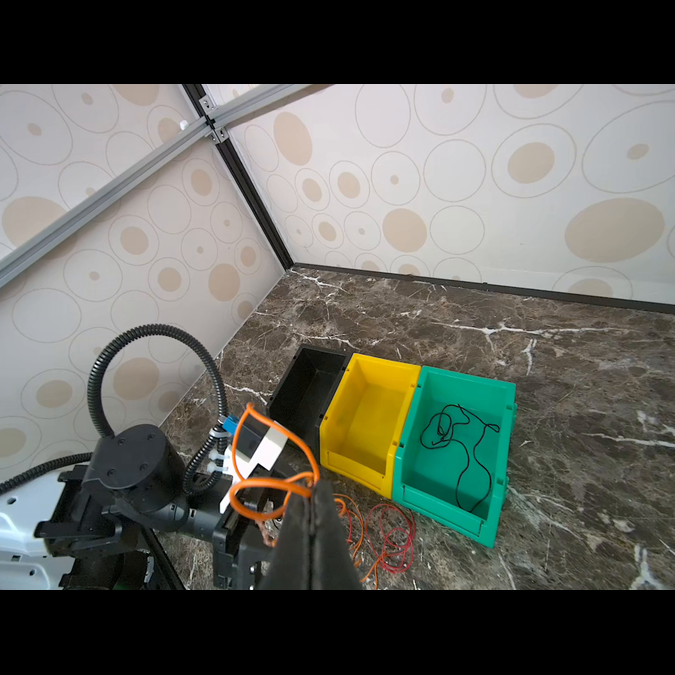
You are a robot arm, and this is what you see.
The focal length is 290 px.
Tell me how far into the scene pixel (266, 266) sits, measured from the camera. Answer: 93.5 centimeters
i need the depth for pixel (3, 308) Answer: 47.1 centimeters
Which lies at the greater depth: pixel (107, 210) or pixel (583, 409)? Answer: pixel (107, 210)
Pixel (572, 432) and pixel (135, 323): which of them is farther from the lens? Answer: pixel (135, 323)
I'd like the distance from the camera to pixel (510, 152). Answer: 46.4 centimeters
